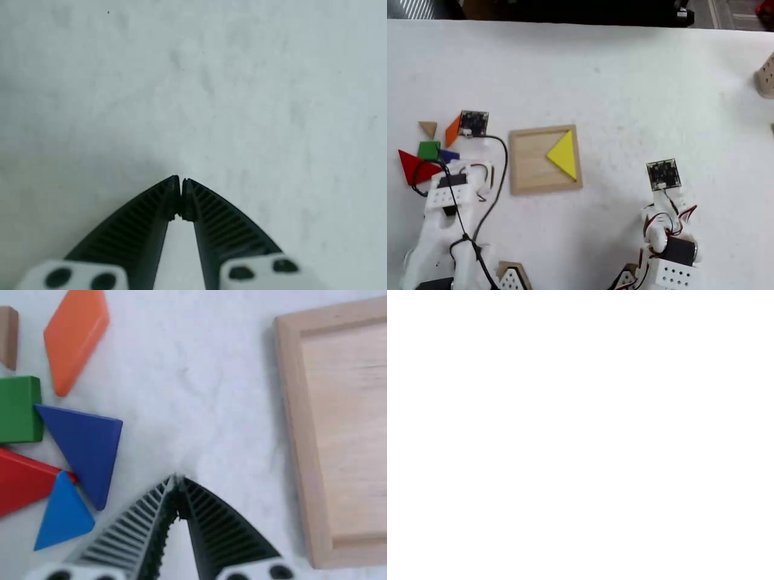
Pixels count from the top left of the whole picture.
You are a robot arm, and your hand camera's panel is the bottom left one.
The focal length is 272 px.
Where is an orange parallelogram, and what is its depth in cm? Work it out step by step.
Location: (76, 336)
Edges: (48, 323), (94, 351)
Apparent span = √((94 − 48)² + (351 − 323)²) = 54 px
Real span ≈ 2.7 cm
Depth = focal length × real span / apparent span = 272 × 2.7 / 54 = 13.6 cm
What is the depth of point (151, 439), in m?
0.146
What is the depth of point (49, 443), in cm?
15.3
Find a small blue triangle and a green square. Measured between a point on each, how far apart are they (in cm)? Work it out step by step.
Small blue triangle: at (62, 515), depth ≈ 14.0 cm
Green square: at (18, 408), depth ≈ 14.6 cm
Gap across the image ≈ 6.1 cm
Depth gap = 14.6 − 14.0 = 0.6 cm
Distance = √(gap across the image² + depth gap²) = √(6.1² + 0.6²) = 6.1 cm
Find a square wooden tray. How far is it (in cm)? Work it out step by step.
Location: (291, 417)
Edges: (330, 306), (330, 568)
Apparent span = 568 − 306 = 262 px
Real span ≈ 12.7 cm
Depth = focal length × real span / apparent span = 272 × 12.7 / 262 = 13.2 cm
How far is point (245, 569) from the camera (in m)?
0.076
